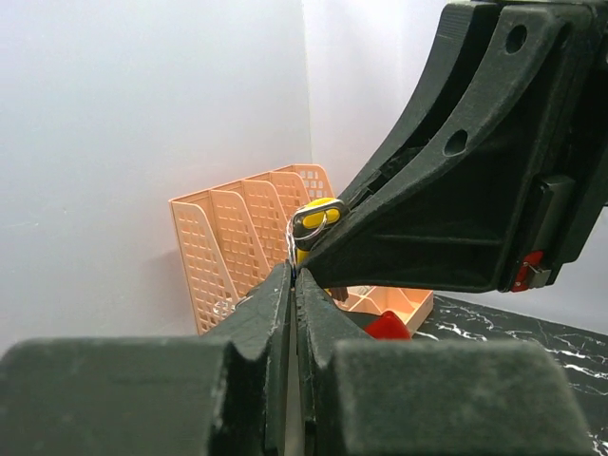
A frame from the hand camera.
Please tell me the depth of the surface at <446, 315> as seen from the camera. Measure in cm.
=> 69.3 centimetres
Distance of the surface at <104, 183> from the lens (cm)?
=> 58.0 centimetres
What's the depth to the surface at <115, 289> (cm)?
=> 61.1 centimetres
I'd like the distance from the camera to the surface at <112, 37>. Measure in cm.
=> 55.9 centimetres
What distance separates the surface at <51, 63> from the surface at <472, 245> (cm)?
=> 59.4 centimetres
